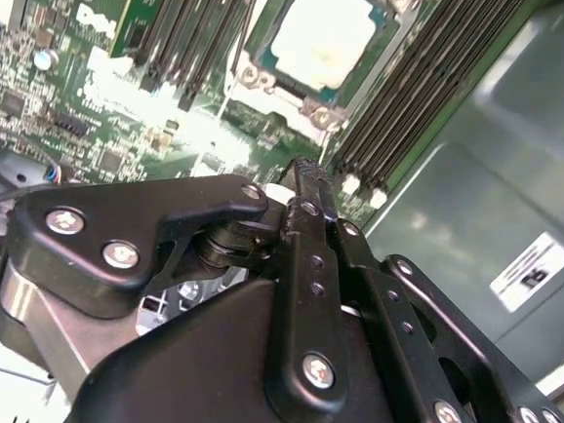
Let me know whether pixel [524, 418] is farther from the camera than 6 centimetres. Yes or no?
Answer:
yes
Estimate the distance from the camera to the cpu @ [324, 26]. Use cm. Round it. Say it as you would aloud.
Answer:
nineteen centimetres
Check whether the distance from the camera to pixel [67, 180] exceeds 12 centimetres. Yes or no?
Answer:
yes
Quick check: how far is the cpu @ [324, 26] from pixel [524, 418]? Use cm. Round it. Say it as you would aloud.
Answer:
eighteen centimetres
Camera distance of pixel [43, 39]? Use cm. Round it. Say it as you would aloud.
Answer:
nineteen centimetres
